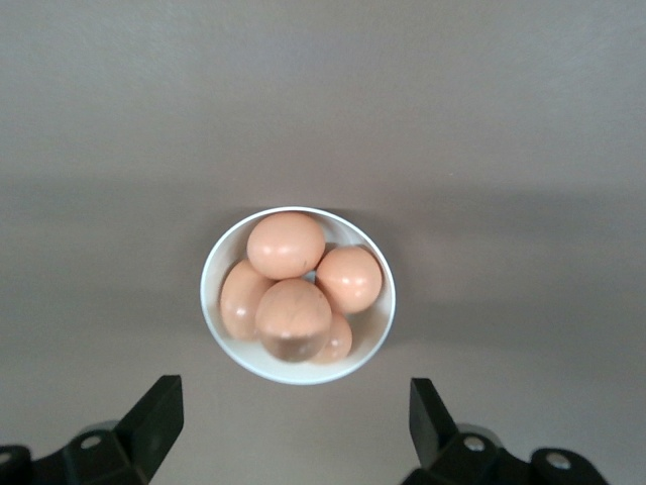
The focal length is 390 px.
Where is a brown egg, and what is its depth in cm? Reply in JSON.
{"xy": [295, 313], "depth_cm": 21.5}
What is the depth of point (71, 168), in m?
0.266
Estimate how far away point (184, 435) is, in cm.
33.5
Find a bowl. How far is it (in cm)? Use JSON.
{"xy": [370, 323], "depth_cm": 26.0}
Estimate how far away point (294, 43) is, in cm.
23.6
